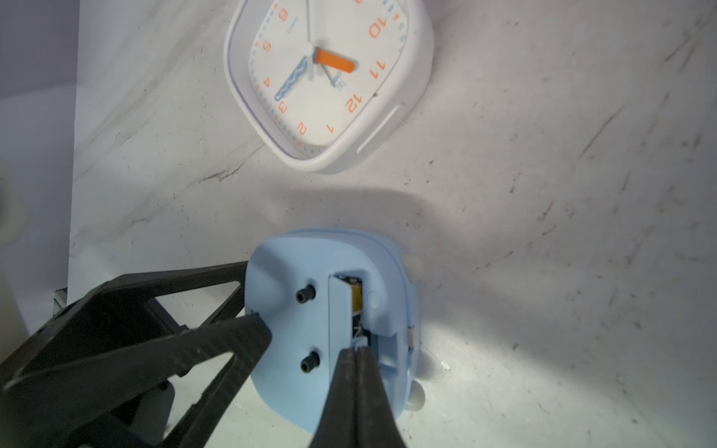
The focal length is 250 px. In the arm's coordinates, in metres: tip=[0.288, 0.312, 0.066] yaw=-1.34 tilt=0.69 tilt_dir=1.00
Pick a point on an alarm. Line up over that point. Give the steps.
Alarm: at (286, 271)
Where the gripper would land: (400, 319)
Error right in the picture ≈ -0.042 m
Error up in the picture ≈ 0.026 m
Picture right, in the arm's axes = (cos(yaw), sin(yaw)) = (cos(-1.34), sin(-1.34)) = (0.229, -0.973)
Picture up, in the arm's axes = (-sin(yaw), cos(yaw)) = (0.973, 0.229)
Move = error right · picture right + error up · picture up = -0.042 · (0.229, -0.973) + 0.026 · (0.973, 0.229) = (0.016, 0.047) m
Goal = tip + move = (0.288, 0.312) + (0.016, 0.047) = (0.304, 0.359) m
Distance to move = √(0.016² + 0.047²) = 0.050 m
Lined up to begin with (within 0.02 m)? 0.050 ≥ 0.02, so no
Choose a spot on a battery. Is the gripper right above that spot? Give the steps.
Battery: at (357, 303)
Where the gripper would land: (400, 319)
Error right in the picture ≈ -0.004 m
Error up in the picture ≈ 0.018 m
Picture right, in the arm's axes = (cos(yaw), sin(yaw)) = (cos(-1.34), sin(-1.34)) = (0.229, -0.973)
Picture up, in the arm's axes = (-sin(yaw), cos(yaw)) = (0.973, 0.229)
Move = error right · picture right + error up · picture up = -0.004 · (0.229, -0.973) + 0.018 · (0.973, 0.229) = (0.017, 0.008) m
Goal = tip + move = (0.288, 0.312) + (0.017, 0.008) = (0.305, 0.320) m
Distance to move = √(0.017² + 0.008²) = 0.019 m
Lined up (within 0.02 m)? 0.019 < 0.02, so yes
